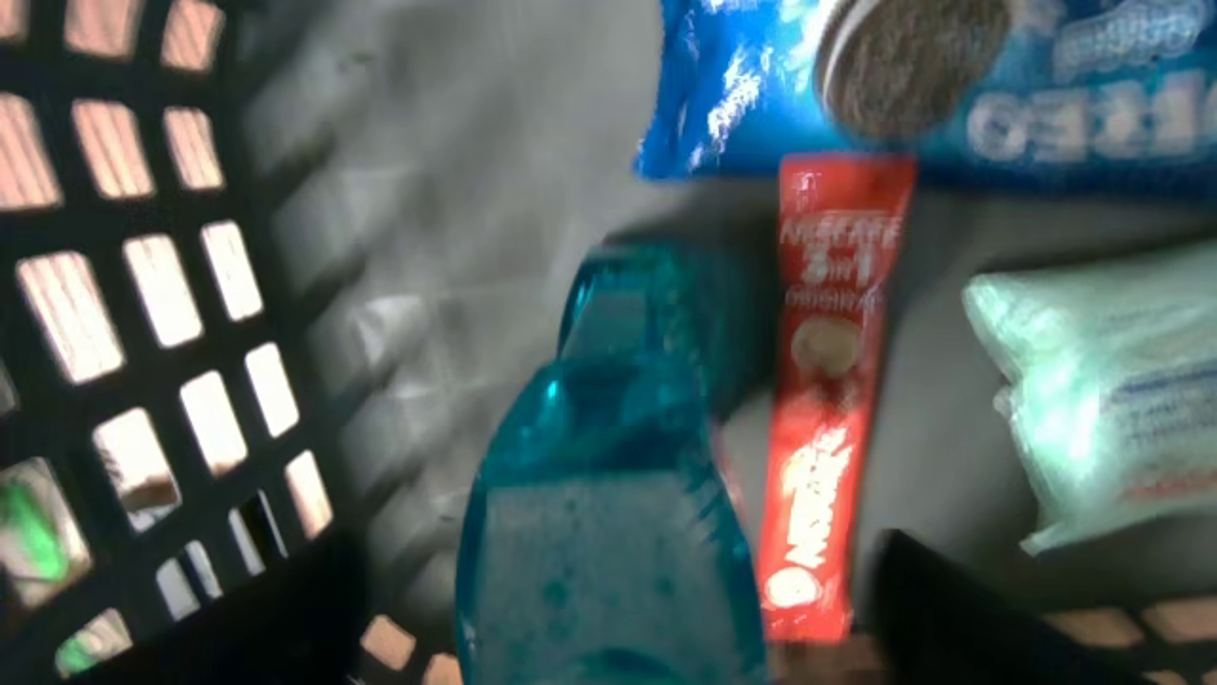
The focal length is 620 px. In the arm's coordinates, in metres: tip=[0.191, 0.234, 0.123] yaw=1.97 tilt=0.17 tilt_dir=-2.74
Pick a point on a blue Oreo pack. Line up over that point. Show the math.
Blue Oreo pack: pixel (1084, 117)
Going straight down, the gripper lands at: (611, 356)
Error right in the image ≈ 0.115 m
Error up in the image ≈ 0.071 m
Image right, in the arm's axes = (cos(yaw), sin(yaw)) = (cos(1.97), sin(1.97)) = (-0.389, 0.921)
Image up, in the arm's axes = (-sin(yaw), cos(yaw)) = (-0.921, -0.389)
Move = error right × image right + error up × image up = 0.115 × (-0.389, 0.921) + 0.071 × (-0.921, -0.389) = (-0.110, 0.078) m
New position = tip + move = (0.191, 0.234) + (-0.110, 0.078) = (0.081, 0.312) m
Length of the move = √((-0.110)² + 0.078²) = 0.135 m
Lined up before the move (within 0.02 m)? 0.135 ≥ 0.02, so no
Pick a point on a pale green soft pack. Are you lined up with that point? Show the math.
Pale green soft pack: pixel (1096, 332)
Going straight down, the gripper lands at: (611, 356)
Error right in the image ≈ 0.132 m
Error up in the image ≈ 0.016 m
Image right, in the arm's axes = (cos(yaw), sin(yaw)) = (cos(1.97), sin(1.97)) = (-0.389, 0.921)
Image up, in the arm's axes = (-sin(yaw), cos(yaw)) = (-0.921, -0.389)
Move = error right × image right + error up × image up = 0.132 × (-0.389, 0.921) + 0.016 × (-0.921, -0.389) = (-0.066, 0.115) m
New position = tip + move = (0.191, 0.234) + (-0.066, 0.115) = (0.125, 0.349) m
Length of the move = √((-0.066)² + 0.115²) = 0.133 m
Lined up (within 0.02 m)? 0.133 ≥ 0.02, so no
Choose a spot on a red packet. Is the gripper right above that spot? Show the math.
Red packet: pixel (843, 191)
Going straight down, the gripper lands at: (611, 356)
Error right in the image ≈ 0.058 m
Error up in the image ≈ 0.053 m
Image right, in the arm's axes = (cos(yaw), sin(yaw)) = (cos(1.97), sin(1.97)) = (-0.389, 0.921)
Image up, in the arm's axes = (-sin(yaw), cos(yaw)) = (-0.921, -0.389)
Move = error right × image right + error up × image up = 0.058 × (-0.389, 0.921) + 0.053 × (-0.921, -0.389) = (-0.071, 0.033) m
New position = tip + move = (0.191, 0.234) + (-0.071, 0.033) = (0.120, 0.267) m
Length of the move = √((-0.071)² + 0.033²) = 0.078 m
Lined up (within 0.02 m)? 0.078 ≥ 0.02, so no
